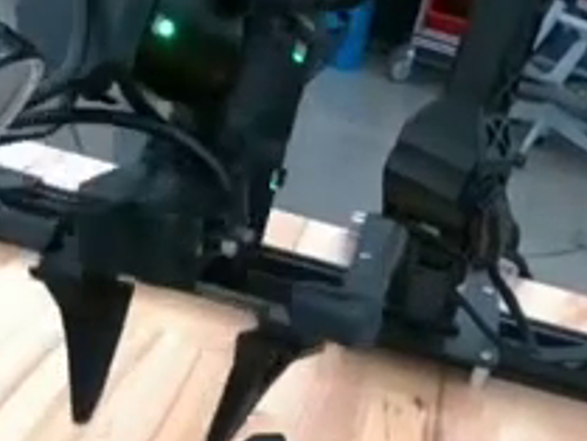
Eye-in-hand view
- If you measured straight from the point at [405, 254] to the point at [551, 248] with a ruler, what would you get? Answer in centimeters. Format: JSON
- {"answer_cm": 257.6}
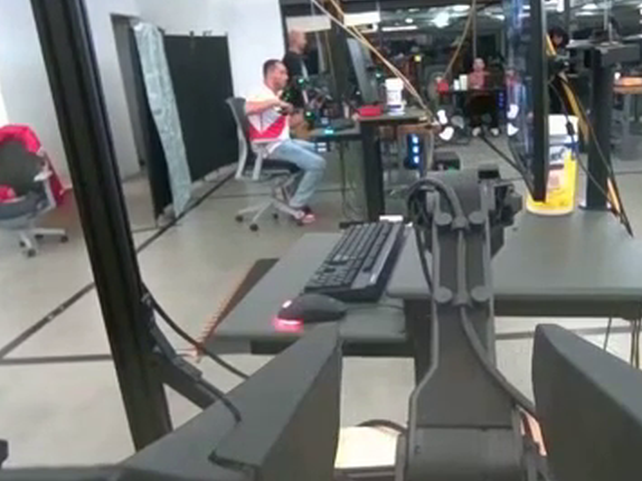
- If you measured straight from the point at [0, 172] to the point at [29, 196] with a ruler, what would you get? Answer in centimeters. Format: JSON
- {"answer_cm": 29.0}
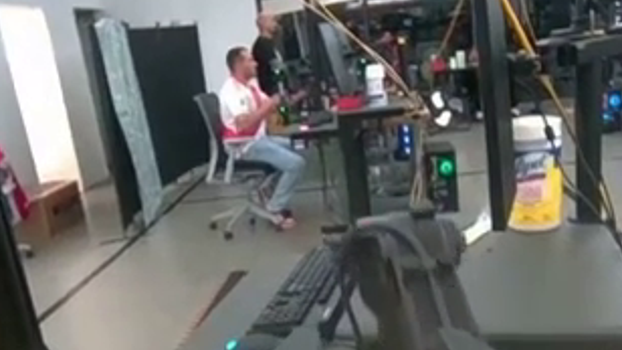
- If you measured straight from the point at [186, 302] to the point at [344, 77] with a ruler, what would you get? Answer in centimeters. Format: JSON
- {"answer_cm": 160.5}
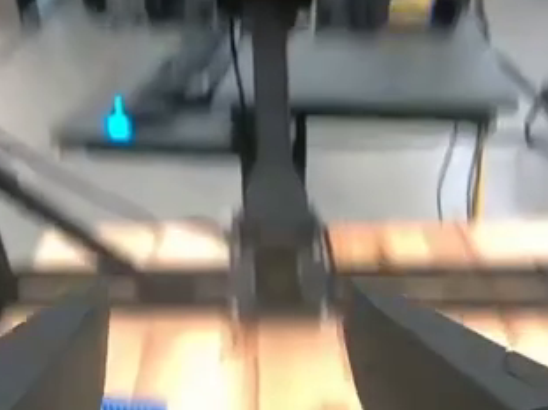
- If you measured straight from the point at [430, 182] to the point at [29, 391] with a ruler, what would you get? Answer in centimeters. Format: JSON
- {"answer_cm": 254.2}
